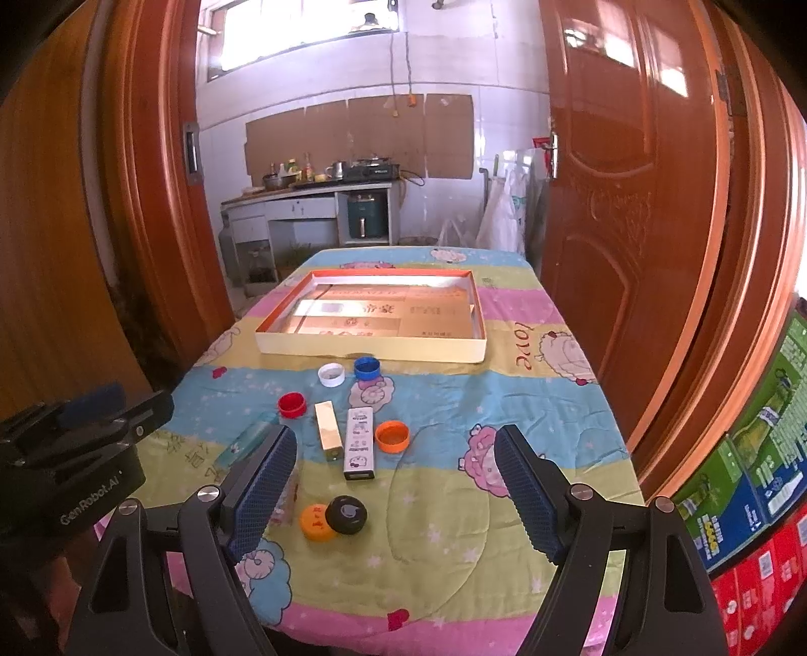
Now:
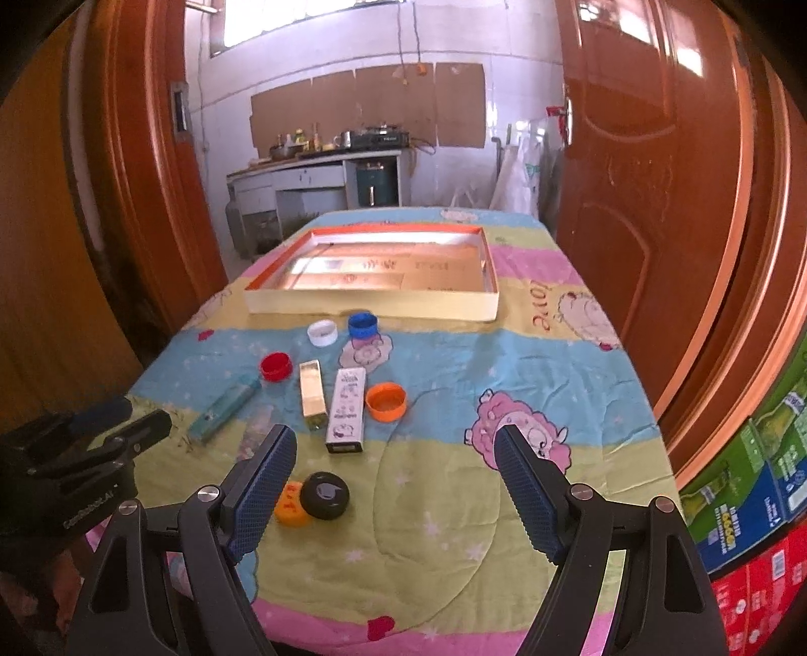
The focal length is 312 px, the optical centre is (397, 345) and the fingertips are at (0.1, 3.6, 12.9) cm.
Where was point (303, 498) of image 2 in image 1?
[329, 517]
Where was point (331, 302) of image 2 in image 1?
[337, 346]
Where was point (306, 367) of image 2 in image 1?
[320, 406]
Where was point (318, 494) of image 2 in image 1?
[342, 513]
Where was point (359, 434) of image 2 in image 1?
[371, 464]
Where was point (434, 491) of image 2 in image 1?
[436, 507]
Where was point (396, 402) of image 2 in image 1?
[401, 436]
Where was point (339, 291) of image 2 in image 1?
[343, 335]
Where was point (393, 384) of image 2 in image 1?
[397, 421]
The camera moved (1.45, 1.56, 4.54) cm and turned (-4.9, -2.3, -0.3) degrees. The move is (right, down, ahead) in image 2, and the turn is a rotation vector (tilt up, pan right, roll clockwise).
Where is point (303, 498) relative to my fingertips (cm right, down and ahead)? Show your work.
In image 1: (329, 517)
Lens distortion: noticeable, but triangulation still works here
With the camera's turn undone = (329, 517) rotated by (4.9, 2.3, 0.3) degrees = (344, 482)
Parallax in x = 344 - 303 = 41 px
Pixels from centre = 344 - 397 = -53 px
Depth = (focal length * move right - pixels from centre * move ahead) / parallax = (312 * 1.45 - (-53) * 4.54) / 41 = (452.4 - (-240.62)) / 41 = 693.02 / 41 = 16.9 cm
Right of the camera ≈ -5.8 cm
Down from the camera ≈ 9.4 cm
Offset = (right, down, depth) - fingertips = (-5.8, 9.4, 16.9) - (0.1, 3.6, 12.9) = (-5.9, 5.8, 4.0) cm
Between the fingers? no
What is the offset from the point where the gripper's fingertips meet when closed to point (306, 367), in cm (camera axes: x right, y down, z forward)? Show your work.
In image 1: (320, 406)
Lens distortion: small
With the camera's turn undone = (320, 406) rotated by (4.9, 2.3, 0.3) degrees = (334, 378)
Parallax in x = 334 - 306 = 28 px
Pixels from centre = 334 - 397 = -63 px
Depth = (focal length * move right - pixels from centre * move ahead) / parallax = (312 * 1.45 - (-63) * 4.54) / 28 = (452.4 - (-286.02)) / 28 = 738.42 / 28 = 26.4 cm
Right of the camera ≈ -8.0 cm
Down from the camera ≈ 1.9 cm
Offset = (right, down, depth) - fingertips = (-8.0, 1.9, 26.4) - (0.1, 3.6, 12.9) = (-8.1, -1.7, 13.5) cm
Between the fingers? no
